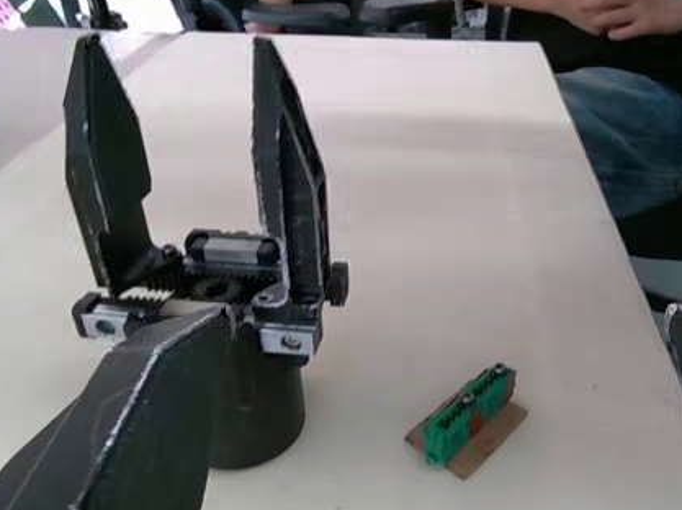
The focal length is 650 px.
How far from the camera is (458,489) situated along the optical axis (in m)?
0.215

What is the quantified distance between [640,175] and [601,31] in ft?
0.675

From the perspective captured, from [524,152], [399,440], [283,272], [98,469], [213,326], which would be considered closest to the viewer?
[98,469]

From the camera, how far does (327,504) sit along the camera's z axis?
21.4cm

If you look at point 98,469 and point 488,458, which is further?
point 488,458

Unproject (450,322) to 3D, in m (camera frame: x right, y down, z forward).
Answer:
(0.050, 0.031, 0.292)

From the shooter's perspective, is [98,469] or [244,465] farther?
[244,465]

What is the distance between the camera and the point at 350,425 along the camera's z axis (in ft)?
0.797

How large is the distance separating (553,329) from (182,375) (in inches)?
9.17

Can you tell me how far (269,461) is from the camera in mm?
231

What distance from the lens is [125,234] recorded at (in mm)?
206

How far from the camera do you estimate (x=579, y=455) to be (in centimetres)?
22.3

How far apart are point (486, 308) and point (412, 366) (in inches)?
2.14

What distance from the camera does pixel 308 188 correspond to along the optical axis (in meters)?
0.184

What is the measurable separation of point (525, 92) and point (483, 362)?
1.197 ft

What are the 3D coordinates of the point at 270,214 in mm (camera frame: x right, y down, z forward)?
(-19, -11, 185)

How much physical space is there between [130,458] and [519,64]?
0.640 meters

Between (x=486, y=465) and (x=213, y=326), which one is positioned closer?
(x=213, y=326)

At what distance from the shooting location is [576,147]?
1.487ft

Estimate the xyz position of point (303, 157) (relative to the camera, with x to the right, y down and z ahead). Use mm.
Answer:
(-10, -27, 180)

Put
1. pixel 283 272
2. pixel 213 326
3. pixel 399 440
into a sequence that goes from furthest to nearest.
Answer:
pixel 399 440, pixel 283 272, pixel 213 326

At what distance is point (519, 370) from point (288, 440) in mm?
99

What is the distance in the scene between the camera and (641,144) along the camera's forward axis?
88.8 cm
